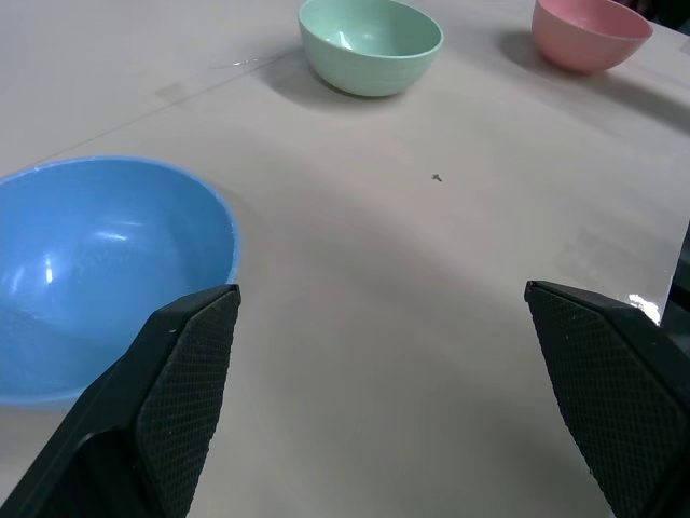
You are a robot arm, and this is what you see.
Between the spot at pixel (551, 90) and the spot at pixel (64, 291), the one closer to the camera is the spot at pixel (64, 291).
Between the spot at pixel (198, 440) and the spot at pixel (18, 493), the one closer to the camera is the spot at pixel (18, 493).
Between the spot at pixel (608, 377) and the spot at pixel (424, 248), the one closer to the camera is the spot at pixel (608, 377).
